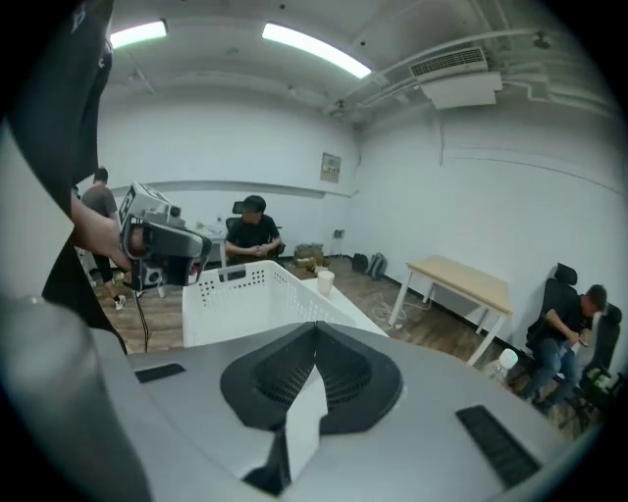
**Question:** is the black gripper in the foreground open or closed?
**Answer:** looks closed

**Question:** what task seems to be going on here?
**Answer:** probably handheld gripper work around a basket

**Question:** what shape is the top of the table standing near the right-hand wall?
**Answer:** The tabletop is rectangular.

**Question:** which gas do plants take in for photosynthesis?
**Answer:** carbon dioxide

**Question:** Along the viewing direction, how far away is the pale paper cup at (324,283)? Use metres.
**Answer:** 0.66m.

